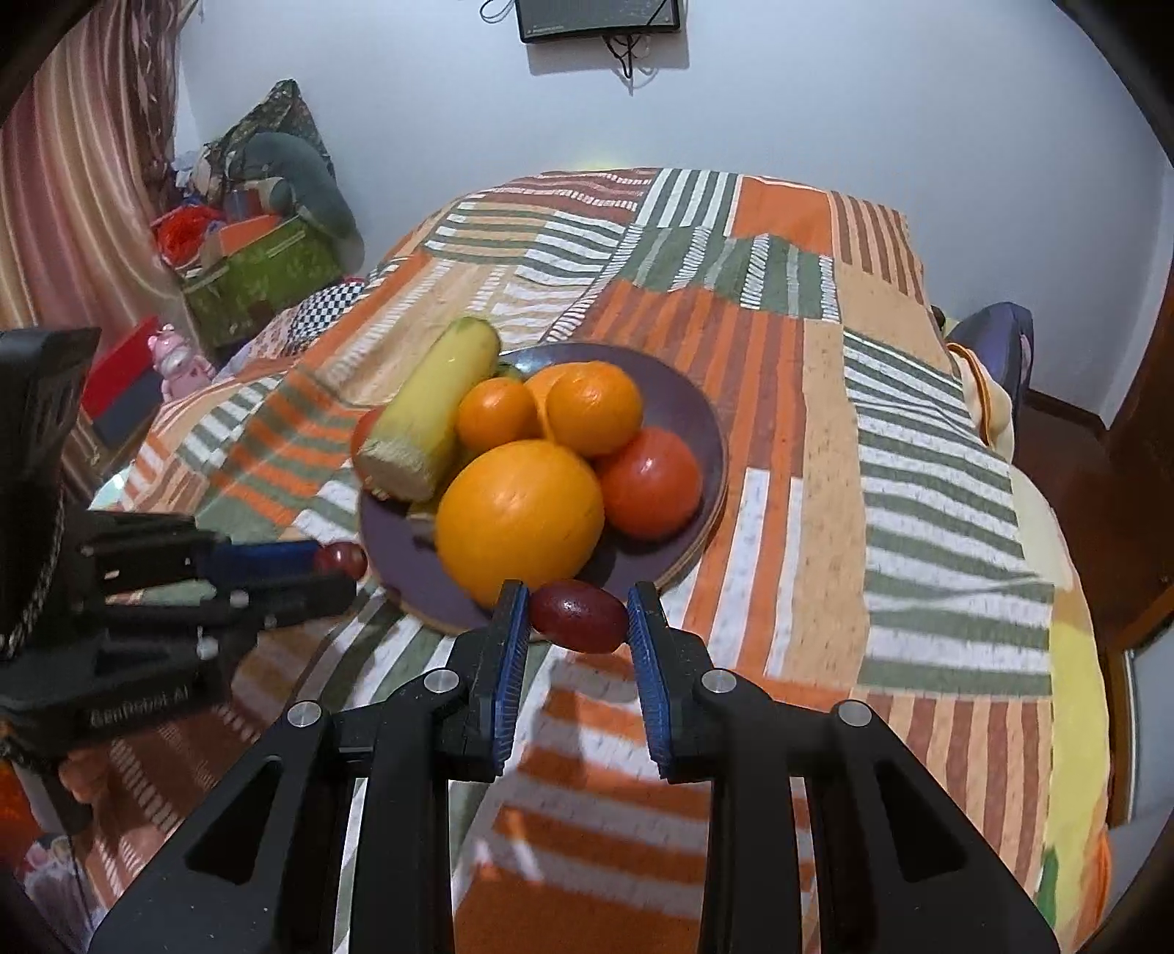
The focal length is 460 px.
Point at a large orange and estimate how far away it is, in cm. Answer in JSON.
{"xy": [523, 511], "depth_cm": 15.0}
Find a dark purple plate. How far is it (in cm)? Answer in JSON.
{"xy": [409, 568], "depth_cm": 20.4}
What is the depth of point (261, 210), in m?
1.014
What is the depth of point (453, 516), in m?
0.158
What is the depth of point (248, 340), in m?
1.164
